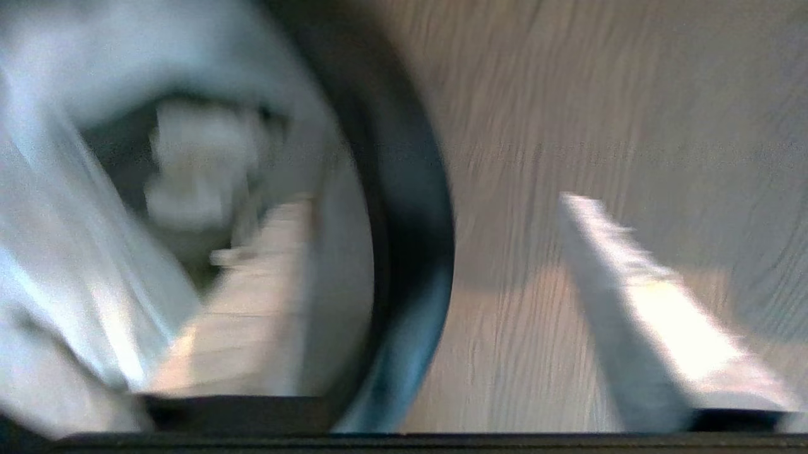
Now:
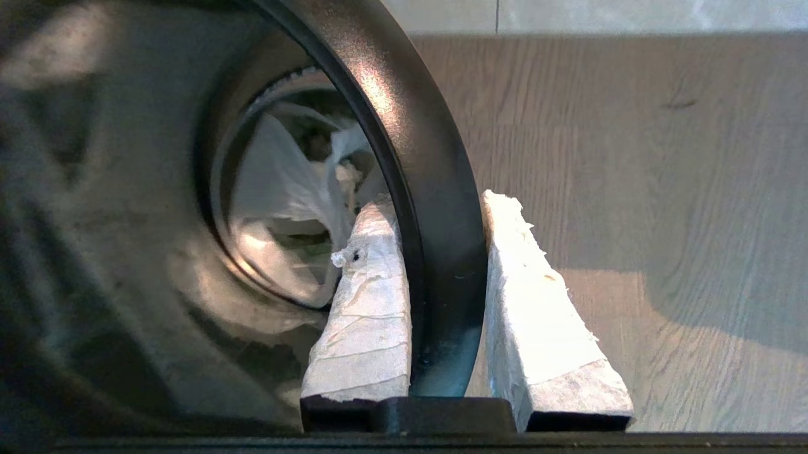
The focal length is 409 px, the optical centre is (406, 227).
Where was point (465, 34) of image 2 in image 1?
out of view
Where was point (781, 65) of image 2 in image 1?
out of view
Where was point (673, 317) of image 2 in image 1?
[760, 327]
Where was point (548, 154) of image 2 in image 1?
[605, 97]
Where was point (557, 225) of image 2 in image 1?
[611, 206]
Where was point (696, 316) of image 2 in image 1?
[792, 327]
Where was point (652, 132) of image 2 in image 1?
[773, 58]
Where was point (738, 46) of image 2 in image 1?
out of view
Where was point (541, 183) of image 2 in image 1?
[591, 142]
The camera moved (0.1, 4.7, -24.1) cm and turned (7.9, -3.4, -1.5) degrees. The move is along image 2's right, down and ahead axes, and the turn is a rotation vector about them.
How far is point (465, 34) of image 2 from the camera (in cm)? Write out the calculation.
Match in image 1: out of view, so can't triangulate
Depth by eye ≈ 63.5 cm
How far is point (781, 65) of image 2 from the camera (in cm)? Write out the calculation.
Match in image 1: out of view, so can't triangulate
Depth by eye ≈ 60.5 cm
